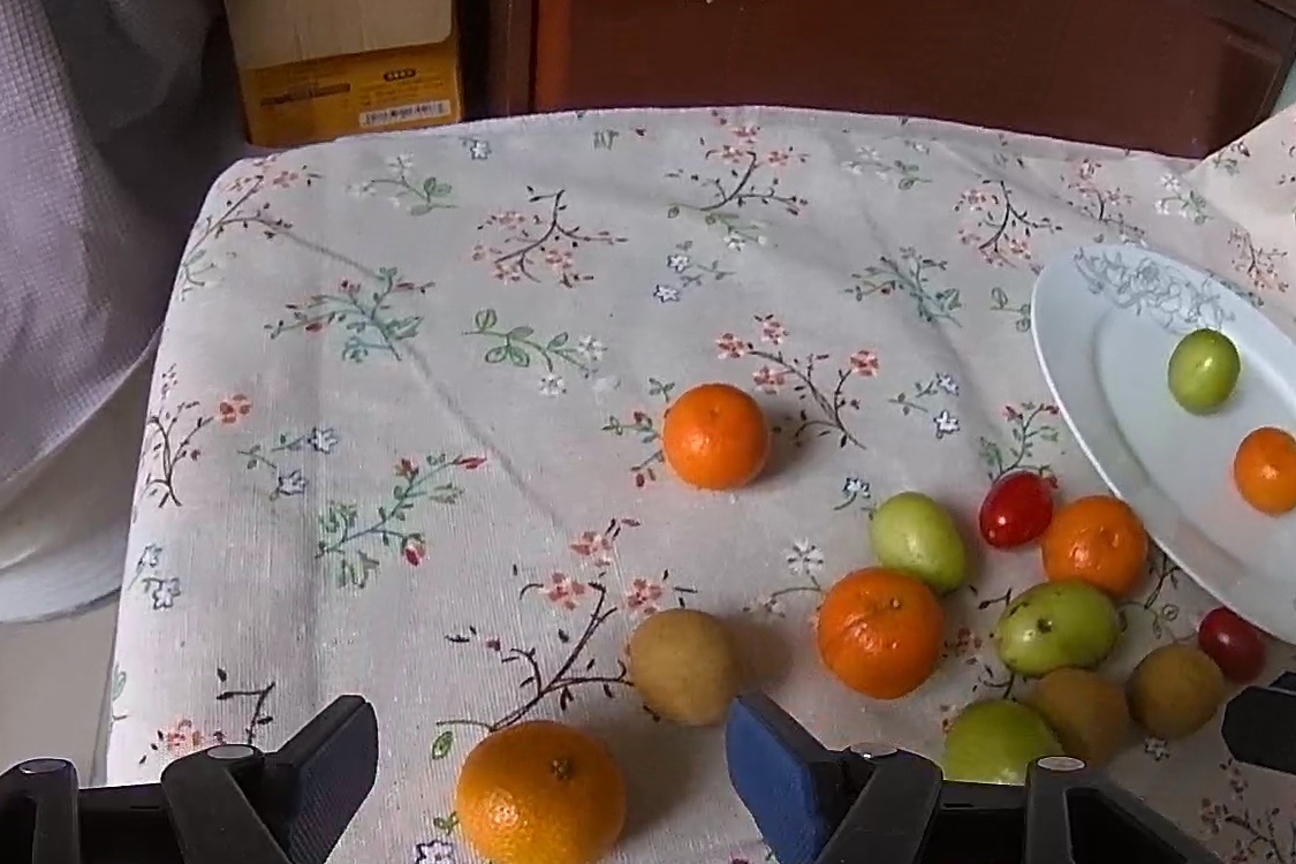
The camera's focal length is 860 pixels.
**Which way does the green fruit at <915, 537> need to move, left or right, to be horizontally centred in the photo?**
left

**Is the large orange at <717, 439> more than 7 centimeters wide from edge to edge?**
no

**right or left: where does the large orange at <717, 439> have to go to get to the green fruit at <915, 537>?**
right

